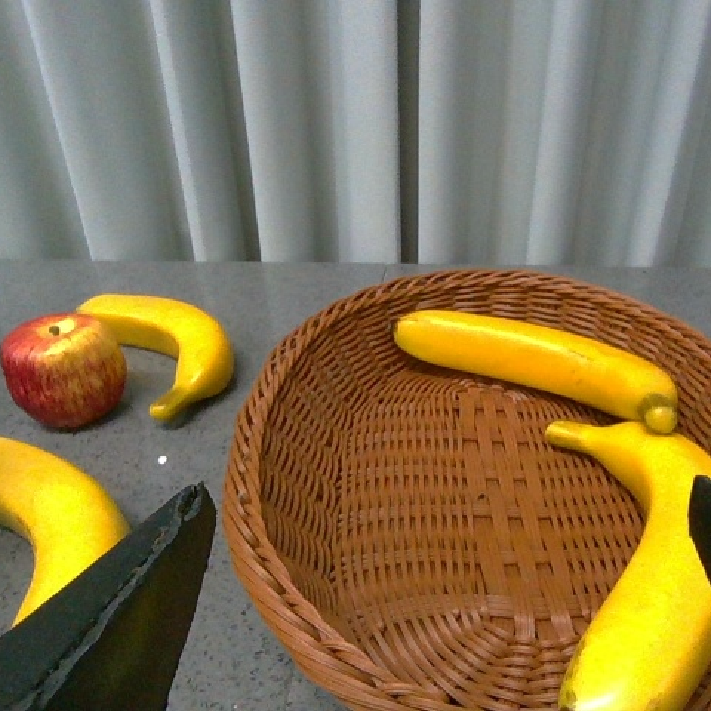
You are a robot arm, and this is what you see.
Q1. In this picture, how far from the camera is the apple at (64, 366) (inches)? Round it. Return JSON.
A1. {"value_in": 14}

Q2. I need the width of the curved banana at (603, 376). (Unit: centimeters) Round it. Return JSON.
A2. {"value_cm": 4}

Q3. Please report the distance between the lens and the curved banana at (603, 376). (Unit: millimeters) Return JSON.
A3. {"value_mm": 344}

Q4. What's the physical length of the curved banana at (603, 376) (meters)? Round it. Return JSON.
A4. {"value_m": 0.18}

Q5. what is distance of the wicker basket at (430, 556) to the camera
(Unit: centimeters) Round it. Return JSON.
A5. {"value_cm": 28}

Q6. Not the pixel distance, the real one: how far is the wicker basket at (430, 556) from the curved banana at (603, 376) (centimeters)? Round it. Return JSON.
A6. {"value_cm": 15}

